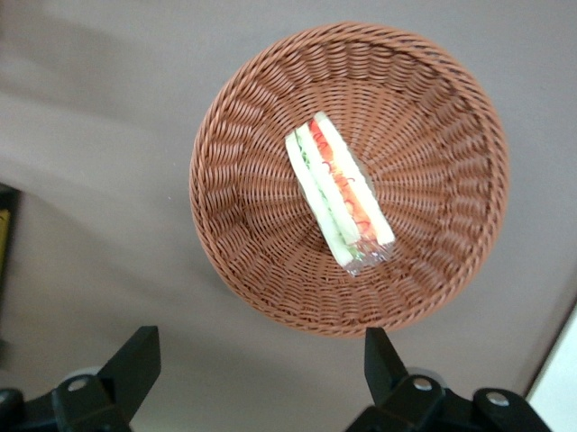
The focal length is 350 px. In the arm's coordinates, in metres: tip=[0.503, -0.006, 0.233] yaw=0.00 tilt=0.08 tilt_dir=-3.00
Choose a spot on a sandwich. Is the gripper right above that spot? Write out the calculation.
Sandwich: at (338, 197)
Where the gripper would land: (294, 233)
Offset right in the image ≈ 0.041 m
Offset up in the image ≈ 0.048 m
Image right, in the arm's axes = (cos(yaw), sin(yaw)) = (cos(0.00), sin(0.00)) = (1.000, 0.000)
Image up, in the arm's axes = (-sin(yaw), cos(yaw)) = (0.000, 1.000)
Move = offset right * image right + offset up * image up = 0.041 * (1.000, 0.000) + 0.048 * (0.000, 1.000) = (0.041, 0.048) m
New position = tip + move = (0.503, -0.006) + (0.041, 0.048) = (0.544, 0.042) m
Distance to move = sqrt(0.041^2 + 0.048^2) = 0.063 m
Lined up (within 0.02 m)? 0.063 >= 0.02, so no
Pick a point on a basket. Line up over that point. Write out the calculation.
Basket: at (229, 193)
Where the gripper would land: (294, 233)
Offset right in the image ≈ -0.068 m
Offset up in the image ≈ 0.043 m
Image right, in the arm's axes = (cos(yaw), sin(yaw)) = (cos(0.00), sin(0.00)) = (1.000, 0.000)
Image up, in the arm's axes = (-sin(yaw), cos(yaw)) = (0.000, 1.000)
Move = offset right * image right + offset up * image up = -0.068 * (1.000, 0.000) + 0.043 * (0.000, 1.000) = (-0.068, 0.043) m
New position = tip + move = (0.503, -0.006) + (-0.068, 0.043) = (0.435, 0.037) m
Distance to move = sqrt((-0.068)^2 + 0.043^2) = 0.080 m
Lined up already (within 0.02 m)? 0.080 >= 0.02, so no
